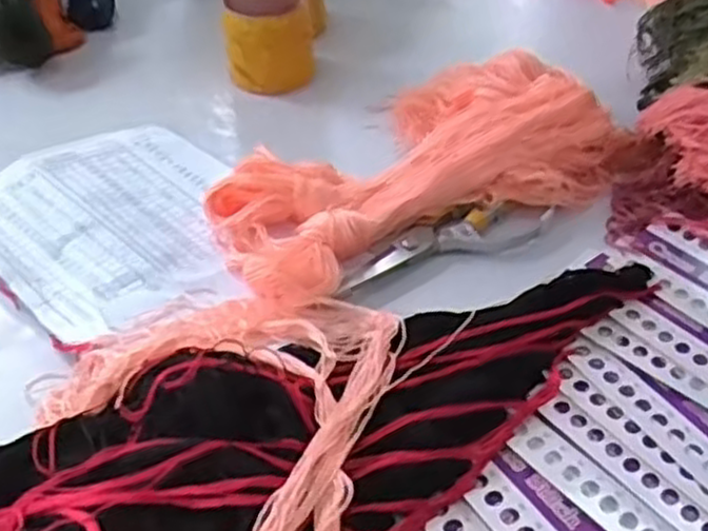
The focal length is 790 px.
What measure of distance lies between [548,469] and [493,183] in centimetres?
23.8

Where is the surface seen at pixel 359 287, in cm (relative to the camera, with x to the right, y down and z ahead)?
(0.4, 1.6, 59.2)

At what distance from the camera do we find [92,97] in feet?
2.589

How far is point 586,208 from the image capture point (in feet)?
2.084

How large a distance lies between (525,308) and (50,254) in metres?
0.342

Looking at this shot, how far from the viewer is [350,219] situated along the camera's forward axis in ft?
1.895

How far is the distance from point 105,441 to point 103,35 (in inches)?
21.55

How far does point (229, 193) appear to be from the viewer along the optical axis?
0.610 m

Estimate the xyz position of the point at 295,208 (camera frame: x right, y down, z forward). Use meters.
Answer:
(-0.045, -0.044, 0.608)

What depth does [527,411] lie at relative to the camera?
0.484 metres

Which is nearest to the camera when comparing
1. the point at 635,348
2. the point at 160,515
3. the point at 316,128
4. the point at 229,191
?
the point at 160,515

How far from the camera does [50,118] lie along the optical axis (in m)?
0.766

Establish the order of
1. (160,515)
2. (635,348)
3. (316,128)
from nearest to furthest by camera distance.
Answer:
(160,515)
(635,348)
(316,128)

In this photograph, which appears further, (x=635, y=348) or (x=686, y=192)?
(x=686, y=192)

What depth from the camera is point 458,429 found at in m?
0.475

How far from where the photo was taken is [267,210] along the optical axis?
0.607m

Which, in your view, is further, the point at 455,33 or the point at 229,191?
the point at 455,33

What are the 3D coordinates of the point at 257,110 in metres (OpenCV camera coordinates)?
(-0.092, -0.148, 0.756)

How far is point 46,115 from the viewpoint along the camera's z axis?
0.769 m

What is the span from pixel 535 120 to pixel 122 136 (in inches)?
14.33

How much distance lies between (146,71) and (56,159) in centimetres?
19.5

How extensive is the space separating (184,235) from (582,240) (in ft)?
1.010

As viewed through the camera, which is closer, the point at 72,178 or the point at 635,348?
the point at 635,348
